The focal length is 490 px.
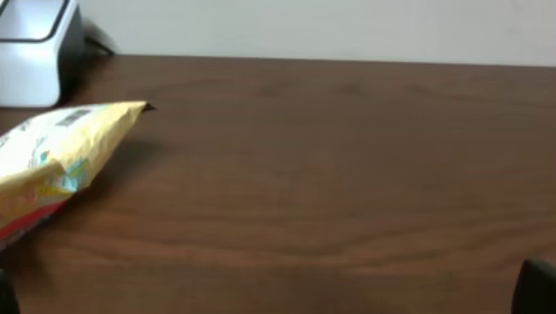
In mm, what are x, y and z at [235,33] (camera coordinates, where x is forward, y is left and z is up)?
(586, 52, 149)

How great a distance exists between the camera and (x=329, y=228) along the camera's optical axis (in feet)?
1.175

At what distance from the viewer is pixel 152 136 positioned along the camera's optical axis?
0.448 metres

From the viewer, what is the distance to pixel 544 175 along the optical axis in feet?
1.385

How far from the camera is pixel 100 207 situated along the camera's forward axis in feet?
1.192

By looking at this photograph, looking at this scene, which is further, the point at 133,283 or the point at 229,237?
the point at 229,237

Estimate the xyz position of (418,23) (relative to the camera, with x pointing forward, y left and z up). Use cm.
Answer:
(58.1, -16.6, 15.9)

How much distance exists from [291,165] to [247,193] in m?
0.055

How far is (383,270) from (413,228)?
0.050 m

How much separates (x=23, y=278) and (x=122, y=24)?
36.2cm

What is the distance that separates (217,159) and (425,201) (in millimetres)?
173

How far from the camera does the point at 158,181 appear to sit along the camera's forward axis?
39.3 cm

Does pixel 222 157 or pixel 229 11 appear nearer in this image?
pixel 222 157

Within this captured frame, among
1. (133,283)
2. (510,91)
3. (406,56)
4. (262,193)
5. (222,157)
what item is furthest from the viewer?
(406,56)

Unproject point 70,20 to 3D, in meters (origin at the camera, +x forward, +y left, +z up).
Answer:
(0.486, 0.214, 0.140)

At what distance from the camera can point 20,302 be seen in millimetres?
291

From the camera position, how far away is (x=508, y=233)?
36.3 cm

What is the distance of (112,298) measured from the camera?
0.977 feet

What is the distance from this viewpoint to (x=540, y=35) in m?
0.591

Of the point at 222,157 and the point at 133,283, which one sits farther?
the point at 222,157

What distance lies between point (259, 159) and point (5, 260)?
8.17 inches

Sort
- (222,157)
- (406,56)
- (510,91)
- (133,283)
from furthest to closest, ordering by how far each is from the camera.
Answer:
(406,56)
(510,91)
(222,157)
(133,283)

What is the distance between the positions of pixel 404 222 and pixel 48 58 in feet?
1.156
